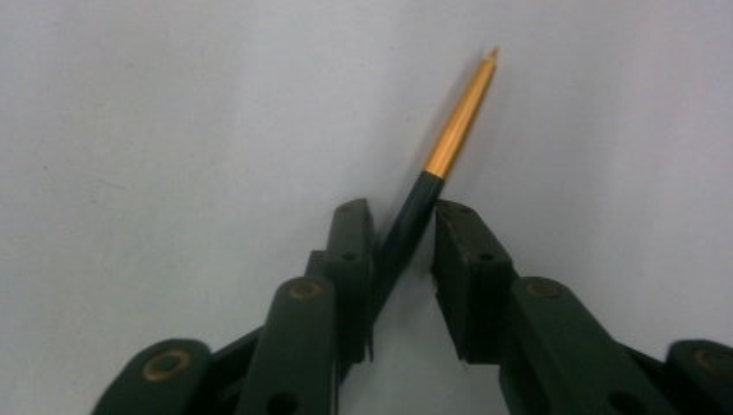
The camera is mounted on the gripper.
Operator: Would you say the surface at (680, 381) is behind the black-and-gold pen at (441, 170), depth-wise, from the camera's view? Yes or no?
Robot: no
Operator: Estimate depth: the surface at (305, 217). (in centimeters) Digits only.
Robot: 10.6
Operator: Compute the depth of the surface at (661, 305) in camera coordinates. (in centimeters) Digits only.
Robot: 11.1
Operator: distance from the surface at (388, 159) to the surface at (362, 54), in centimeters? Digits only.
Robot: 3.1
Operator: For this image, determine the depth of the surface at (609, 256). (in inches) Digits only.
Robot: 4.3
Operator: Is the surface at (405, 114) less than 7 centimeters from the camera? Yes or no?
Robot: no
